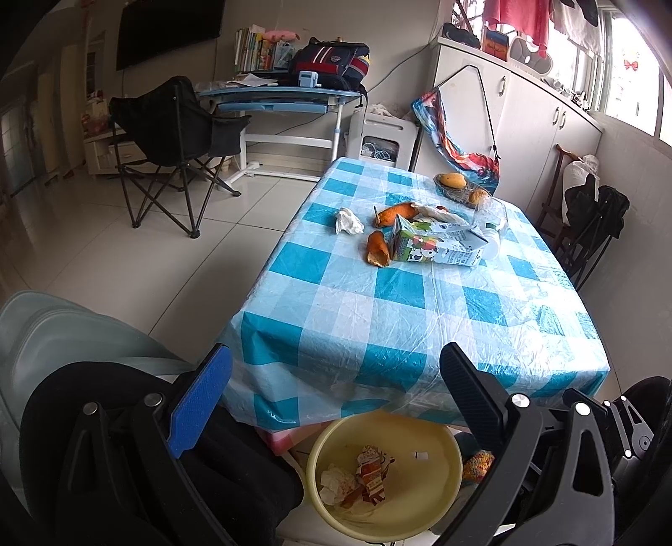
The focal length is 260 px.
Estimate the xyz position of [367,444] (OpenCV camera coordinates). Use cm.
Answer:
(6.8, 35.9, 45.2)

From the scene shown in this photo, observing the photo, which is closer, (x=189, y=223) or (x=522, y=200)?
(x=189, y=223)

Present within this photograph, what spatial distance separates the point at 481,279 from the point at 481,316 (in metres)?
0.073

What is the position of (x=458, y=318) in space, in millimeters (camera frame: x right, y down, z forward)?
(129, 48, 246)

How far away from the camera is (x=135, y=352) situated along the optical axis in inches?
15.01

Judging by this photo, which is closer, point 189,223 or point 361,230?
point 361,230

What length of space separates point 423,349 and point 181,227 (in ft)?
3.536

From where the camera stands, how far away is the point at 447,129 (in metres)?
1.101

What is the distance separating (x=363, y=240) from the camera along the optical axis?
330 millimetres

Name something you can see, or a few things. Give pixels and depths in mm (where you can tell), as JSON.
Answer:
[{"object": "milk carton", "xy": [437, 246], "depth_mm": 283}, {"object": "clear plastic bottle", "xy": [492, 229]}, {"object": "blue desk", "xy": [277, 99], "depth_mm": 1000}, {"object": "black folding chair", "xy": [168, 139], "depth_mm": 717}, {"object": "blue-checked table", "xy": [399, 319], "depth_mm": 236}, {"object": "yellow bin", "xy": [441, 496]}]

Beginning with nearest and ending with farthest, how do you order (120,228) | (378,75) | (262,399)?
(262,399)
(120,228)
(378,75)

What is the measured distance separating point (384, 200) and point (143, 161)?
3.754ft

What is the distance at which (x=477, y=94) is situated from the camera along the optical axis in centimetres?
93.8

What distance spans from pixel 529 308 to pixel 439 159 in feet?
3.950

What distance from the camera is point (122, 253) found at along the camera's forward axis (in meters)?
0.861

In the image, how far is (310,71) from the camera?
84.5cm

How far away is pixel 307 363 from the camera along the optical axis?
226 mm

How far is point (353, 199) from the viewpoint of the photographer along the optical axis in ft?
1.379
